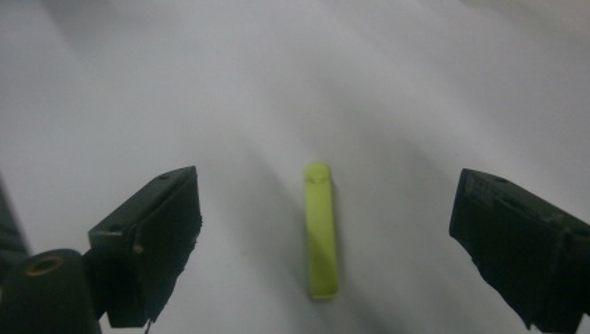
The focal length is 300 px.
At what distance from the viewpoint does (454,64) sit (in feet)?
0.589

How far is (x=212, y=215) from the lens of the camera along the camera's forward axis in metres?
0.162

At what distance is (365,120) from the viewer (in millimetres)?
172

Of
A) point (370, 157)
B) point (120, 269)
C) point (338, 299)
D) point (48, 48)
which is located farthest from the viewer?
point (48, 48)

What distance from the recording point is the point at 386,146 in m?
0.167

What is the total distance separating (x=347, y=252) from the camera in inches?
5.97

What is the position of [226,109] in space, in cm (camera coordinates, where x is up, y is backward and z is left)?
(3.4, -18.1, 4.1)

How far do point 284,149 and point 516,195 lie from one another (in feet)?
0.380

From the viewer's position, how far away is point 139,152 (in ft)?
0.579

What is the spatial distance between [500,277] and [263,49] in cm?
17.1

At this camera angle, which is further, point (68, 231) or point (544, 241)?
point (68, 231)

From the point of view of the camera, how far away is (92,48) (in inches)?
7.95

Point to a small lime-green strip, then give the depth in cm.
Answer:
(320, 230), 14.8 cm

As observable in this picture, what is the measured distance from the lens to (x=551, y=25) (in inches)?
7.20

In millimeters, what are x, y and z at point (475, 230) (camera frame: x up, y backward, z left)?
(-18, -83, -50)

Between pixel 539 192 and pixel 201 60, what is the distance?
0.206 m

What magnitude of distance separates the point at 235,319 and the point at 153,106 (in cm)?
13.1

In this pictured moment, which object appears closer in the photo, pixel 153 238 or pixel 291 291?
pixel 153 238
